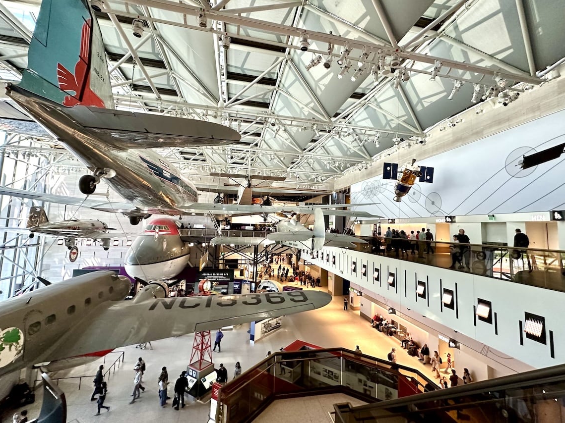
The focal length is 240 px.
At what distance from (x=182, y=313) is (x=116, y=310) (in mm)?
1587

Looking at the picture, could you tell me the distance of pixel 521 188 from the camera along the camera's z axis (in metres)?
8.19

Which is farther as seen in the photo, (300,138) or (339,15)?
(300,138)

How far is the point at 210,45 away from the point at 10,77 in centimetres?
945

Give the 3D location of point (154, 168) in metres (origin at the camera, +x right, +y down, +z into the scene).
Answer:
(-3.48, -1.19, 6.80)

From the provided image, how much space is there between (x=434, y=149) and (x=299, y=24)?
934 cm

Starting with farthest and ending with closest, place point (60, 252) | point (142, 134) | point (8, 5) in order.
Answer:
point (60, 252) > point (8, 5) > point (142, 134)

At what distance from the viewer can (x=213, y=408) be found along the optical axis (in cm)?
524

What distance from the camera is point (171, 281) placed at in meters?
15.5

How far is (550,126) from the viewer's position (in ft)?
24.3

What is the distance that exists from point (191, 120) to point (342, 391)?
642 cm

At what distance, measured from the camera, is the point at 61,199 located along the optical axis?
824 cm

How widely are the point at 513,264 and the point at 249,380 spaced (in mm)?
6302

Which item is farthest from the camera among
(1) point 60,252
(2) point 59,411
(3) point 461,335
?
(1) point 60,252

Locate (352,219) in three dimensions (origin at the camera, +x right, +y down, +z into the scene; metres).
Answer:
(6.78, 0.77, 23.21)

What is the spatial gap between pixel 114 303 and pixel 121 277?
3.23 ft

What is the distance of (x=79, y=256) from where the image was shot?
63.0 ft

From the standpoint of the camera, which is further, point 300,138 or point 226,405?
point 300,138

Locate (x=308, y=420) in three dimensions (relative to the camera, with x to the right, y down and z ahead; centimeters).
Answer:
(50, 398, 462)

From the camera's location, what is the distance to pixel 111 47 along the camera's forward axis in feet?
28.5

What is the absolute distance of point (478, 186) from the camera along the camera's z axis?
9804 millimetres

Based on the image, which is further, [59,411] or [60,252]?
[60,252]

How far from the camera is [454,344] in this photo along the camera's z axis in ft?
31.5
